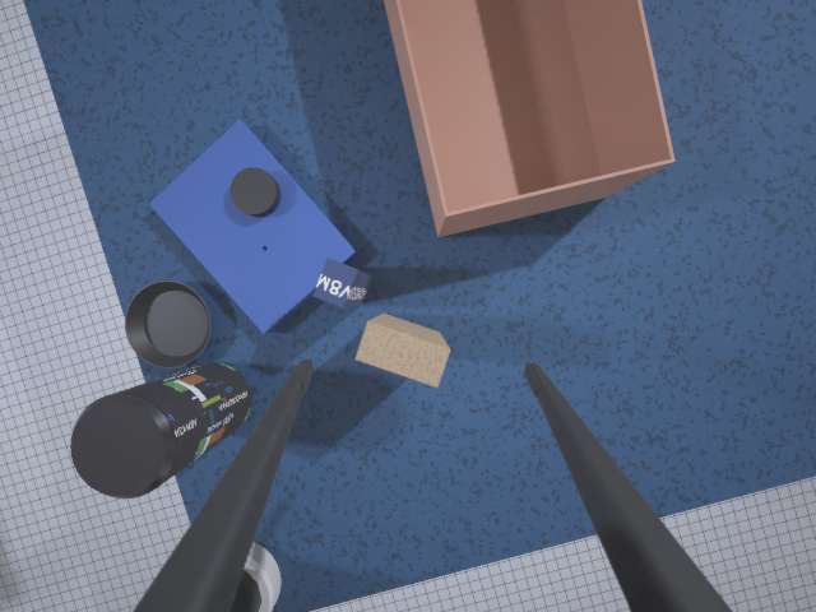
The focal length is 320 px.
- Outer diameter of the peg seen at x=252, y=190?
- Around 43 mm.
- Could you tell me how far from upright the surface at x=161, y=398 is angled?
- Around 0°.
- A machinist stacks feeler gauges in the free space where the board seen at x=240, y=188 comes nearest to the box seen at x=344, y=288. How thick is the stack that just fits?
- Around 4 mm.
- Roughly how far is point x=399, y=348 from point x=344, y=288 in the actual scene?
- Around 65 mm.
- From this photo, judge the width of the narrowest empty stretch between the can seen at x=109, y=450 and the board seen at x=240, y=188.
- Around 50 mm.
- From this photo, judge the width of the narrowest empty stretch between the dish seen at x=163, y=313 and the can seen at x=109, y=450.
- Around 6 mm.
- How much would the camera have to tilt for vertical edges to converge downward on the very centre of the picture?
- Around 2°.
